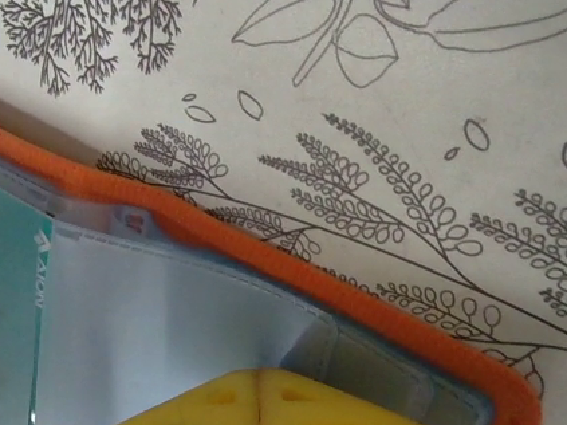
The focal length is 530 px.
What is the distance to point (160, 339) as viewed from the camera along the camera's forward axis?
96 mm

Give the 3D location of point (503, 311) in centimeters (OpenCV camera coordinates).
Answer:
(3.1, 1.4, 7.6)

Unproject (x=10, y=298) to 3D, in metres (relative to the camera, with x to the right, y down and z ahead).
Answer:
(-0.059, 0.018, 0.109)

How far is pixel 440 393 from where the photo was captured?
0.261 feet

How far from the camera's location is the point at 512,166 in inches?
2.75

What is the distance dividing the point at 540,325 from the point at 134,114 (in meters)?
0.075

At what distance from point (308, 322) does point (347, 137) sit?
3.0 cm

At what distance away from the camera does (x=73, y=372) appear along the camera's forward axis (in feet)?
0.350

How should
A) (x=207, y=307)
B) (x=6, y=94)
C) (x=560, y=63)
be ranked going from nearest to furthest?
1. (x=560, y=63)
2. (x=207, y=307)
3. (x=6, y=94)

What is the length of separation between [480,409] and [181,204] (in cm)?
5.9

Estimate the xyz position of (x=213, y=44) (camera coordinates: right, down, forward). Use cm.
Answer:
(-1.1, -2.7, 8.4)

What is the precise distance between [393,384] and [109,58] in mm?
75

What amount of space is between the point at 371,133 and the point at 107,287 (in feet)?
0.182

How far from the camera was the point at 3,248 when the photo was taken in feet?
0.345

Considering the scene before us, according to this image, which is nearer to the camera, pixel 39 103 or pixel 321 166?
pixel 321 166

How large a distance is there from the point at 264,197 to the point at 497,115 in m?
0.038

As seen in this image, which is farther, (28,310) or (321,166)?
(28,310)

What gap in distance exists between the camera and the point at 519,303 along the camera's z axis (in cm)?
7.5

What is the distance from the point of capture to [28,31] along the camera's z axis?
4.02 inches

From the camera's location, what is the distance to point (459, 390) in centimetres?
7.9

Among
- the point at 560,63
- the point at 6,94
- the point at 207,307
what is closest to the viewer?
the point at 560,63

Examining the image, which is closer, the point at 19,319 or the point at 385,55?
the point at 385,55

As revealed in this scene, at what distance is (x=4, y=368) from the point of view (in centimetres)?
11.9
